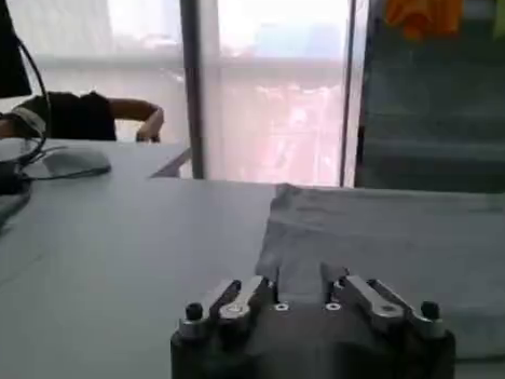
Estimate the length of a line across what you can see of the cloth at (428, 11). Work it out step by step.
Actual size: about 18.0 cm
Edge pixels: (385, 11), (461, 11)
Apparent size = 461 - 385 = 76 px
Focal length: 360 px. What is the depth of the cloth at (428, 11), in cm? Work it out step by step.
Distance from the camera = focal length * actual size / apparent size = 360 * 18.0 / 76 = 85.3 cm
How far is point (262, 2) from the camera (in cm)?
146.3
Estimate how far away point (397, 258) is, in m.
0.336
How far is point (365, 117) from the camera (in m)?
0.882
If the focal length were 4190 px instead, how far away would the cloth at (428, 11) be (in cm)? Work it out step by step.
Distance from the camera = focal length * actual size / apparent size = 4190 * 18.0 / 76 = 992.4 cm
